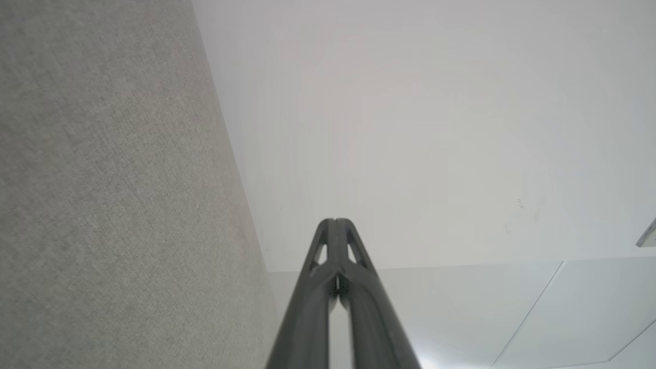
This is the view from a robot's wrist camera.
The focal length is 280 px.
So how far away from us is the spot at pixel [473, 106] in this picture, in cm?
~48.5 centimetres
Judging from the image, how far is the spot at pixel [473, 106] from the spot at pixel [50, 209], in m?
~0.548 metres
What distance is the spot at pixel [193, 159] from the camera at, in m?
~0.285 metres
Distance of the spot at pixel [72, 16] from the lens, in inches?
~6.1 inches
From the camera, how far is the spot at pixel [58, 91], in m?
~0.146 metres
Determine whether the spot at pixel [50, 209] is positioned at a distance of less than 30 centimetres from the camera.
Yes
